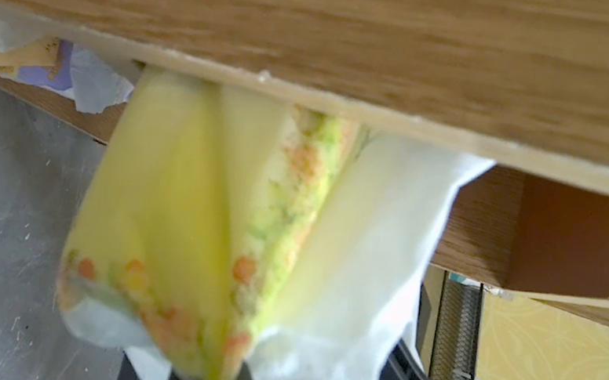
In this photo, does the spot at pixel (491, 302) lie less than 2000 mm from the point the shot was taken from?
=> Yes
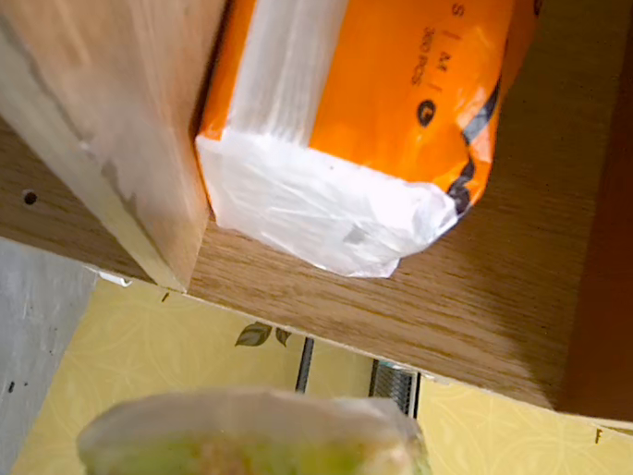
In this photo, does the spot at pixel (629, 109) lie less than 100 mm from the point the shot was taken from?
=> No
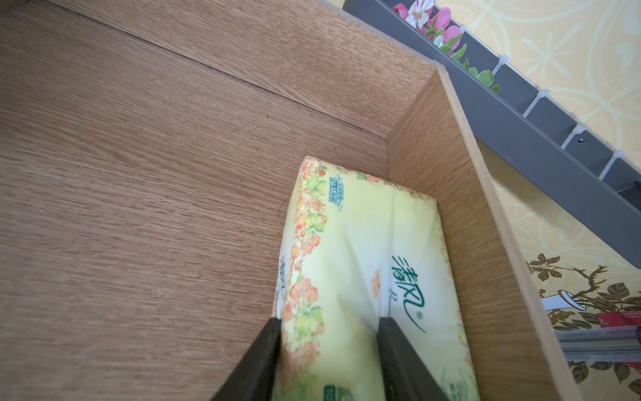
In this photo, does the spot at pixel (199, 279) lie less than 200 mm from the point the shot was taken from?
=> Yes
